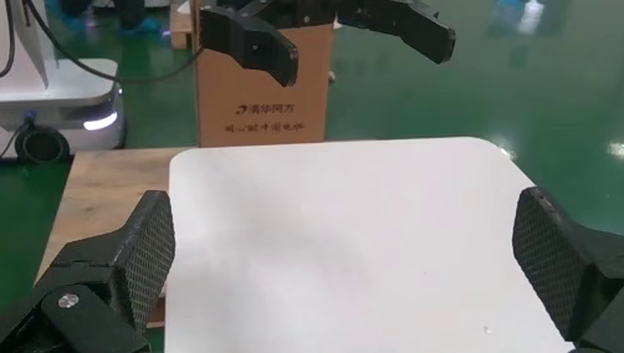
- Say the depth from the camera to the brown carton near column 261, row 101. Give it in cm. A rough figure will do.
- Looks like 186 cm.
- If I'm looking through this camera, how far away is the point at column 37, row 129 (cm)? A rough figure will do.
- About 247 cm from the camera.
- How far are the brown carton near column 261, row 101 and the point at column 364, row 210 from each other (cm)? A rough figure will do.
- About 113 cm apart.
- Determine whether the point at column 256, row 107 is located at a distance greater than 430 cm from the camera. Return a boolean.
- False
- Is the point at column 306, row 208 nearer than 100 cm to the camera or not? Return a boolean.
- True
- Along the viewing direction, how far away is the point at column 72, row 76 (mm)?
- Roughly 2652 mm.
